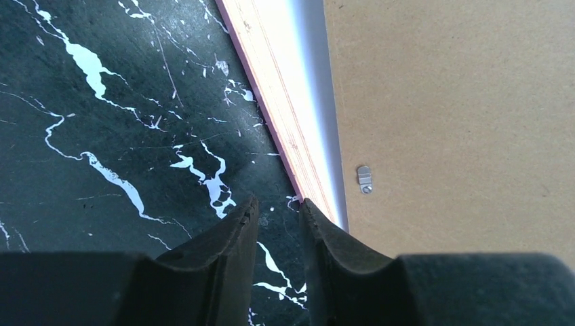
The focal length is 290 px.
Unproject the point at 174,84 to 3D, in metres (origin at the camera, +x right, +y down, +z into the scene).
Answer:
(-0.061, -0.046, 0.165)

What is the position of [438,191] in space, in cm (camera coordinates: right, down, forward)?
(12.3, 2.1, 23.0)

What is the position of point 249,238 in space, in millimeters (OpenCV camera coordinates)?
(-13, 28, 114)

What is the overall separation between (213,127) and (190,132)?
0.046ft

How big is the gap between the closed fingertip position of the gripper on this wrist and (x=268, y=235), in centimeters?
7.7

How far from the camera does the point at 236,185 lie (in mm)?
197

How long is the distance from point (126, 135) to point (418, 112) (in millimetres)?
190

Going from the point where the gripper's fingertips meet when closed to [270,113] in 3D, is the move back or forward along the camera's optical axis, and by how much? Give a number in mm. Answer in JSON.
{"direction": "forward", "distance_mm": 36}

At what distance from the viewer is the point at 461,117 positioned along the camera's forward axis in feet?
0.69

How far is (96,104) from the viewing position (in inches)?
6.15

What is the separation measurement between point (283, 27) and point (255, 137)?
0.07 metres

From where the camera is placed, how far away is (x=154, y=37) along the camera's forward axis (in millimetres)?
154

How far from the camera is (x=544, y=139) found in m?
0.22

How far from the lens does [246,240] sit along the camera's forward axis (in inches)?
4.10

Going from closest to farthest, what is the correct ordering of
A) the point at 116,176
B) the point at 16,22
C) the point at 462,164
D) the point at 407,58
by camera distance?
the point at 16,22
the point at 116,176
the point at 407,58
the point at 462,164

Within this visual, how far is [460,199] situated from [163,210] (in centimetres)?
22.5

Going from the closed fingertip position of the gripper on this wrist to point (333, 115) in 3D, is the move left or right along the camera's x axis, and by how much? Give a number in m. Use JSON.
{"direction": "right", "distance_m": 0.037}

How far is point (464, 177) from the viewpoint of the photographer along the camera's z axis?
0.23m

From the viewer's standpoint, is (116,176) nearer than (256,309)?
Yes

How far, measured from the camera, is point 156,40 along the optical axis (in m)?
0.15

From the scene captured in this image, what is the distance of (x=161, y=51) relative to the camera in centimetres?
15.7

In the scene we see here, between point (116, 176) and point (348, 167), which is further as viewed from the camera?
point (348, 167)

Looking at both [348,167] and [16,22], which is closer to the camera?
[16,22]

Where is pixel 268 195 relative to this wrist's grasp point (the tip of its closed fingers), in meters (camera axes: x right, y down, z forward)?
(-0.007, 0.004, 0.058)

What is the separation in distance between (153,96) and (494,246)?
296mm

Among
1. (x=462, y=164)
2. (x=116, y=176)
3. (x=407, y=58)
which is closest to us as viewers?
(x=116, y=176)

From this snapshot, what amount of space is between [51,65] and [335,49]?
15.5cm
